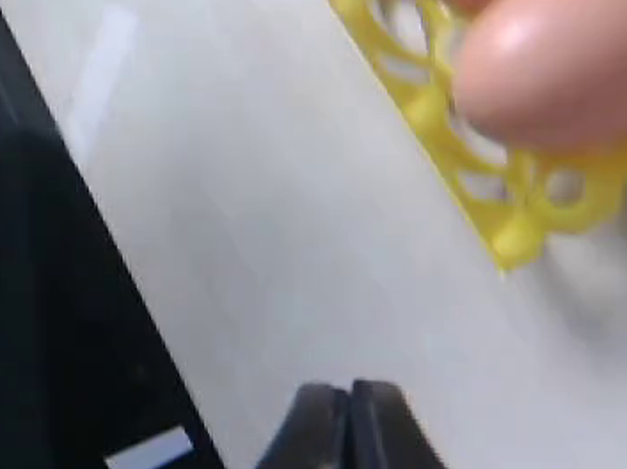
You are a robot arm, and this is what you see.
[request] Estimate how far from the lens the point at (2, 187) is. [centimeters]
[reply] 36.5 cm or so.
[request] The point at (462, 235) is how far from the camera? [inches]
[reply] It's 10.0 in away.
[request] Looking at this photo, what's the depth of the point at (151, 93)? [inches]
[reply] Roughly 13.3 in.
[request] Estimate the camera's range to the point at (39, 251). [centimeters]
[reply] That's 35.8 cm.
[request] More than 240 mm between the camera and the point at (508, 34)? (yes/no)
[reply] No.
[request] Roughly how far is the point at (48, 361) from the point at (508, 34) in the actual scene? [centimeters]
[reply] Best guess: 25.4 cm.
